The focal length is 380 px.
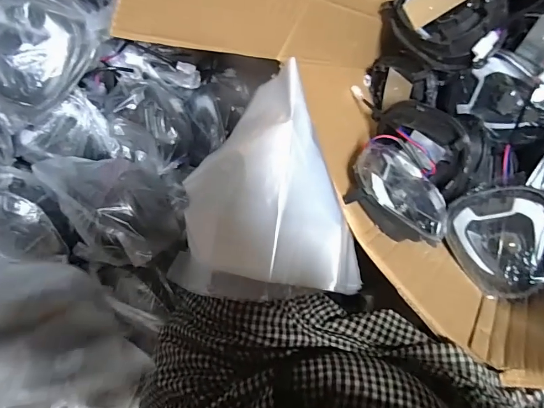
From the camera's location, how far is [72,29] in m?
0.508

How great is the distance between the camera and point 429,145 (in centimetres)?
51.8

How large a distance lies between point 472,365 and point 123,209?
1.476 ft

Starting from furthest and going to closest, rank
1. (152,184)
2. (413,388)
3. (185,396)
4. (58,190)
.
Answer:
(152,184), (58,190), (185,396), (413,388)

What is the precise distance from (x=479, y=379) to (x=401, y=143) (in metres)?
0.306

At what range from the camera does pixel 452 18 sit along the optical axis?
1.622ft

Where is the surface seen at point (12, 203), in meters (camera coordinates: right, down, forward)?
(-0.367, -0.001, 0.537)

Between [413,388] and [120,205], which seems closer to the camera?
[413,388]

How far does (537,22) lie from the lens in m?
0.507

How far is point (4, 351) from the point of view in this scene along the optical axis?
0.896ft

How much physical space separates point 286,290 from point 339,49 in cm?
35.1

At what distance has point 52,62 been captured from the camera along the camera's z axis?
515 mm

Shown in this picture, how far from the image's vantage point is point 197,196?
42.9 cm

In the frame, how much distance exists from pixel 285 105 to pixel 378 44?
30.2cm

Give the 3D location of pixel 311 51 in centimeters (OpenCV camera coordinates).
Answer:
(5.2, -20.1, 50.3)

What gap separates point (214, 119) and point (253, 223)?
1.075 feet

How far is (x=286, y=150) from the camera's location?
40.0 centimetres

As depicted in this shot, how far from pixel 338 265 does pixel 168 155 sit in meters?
0.340

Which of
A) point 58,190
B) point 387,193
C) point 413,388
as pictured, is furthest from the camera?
point 58,190

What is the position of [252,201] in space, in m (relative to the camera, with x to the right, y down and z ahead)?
(-0.021, -0.003, 0.404)

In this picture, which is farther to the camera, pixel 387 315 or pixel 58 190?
pixel 58 190

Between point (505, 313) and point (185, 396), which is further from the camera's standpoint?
point (505, 313)

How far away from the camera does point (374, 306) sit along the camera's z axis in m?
0.768
